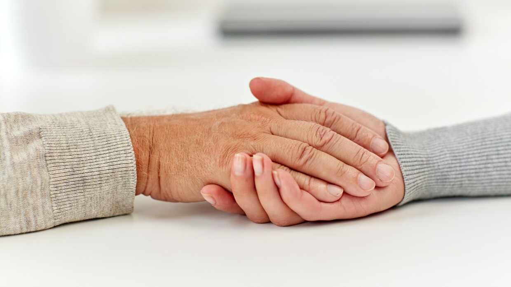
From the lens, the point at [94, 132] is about 68 cm away.
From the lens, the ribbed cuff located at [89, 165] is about 66 cm away.
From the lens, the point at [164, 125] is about 72 cm away.
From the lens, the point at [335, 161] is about 67 cm away.
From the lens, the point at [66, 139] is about 66 cm away.
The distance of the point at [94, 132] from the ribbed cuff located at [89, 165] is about 3 cm.
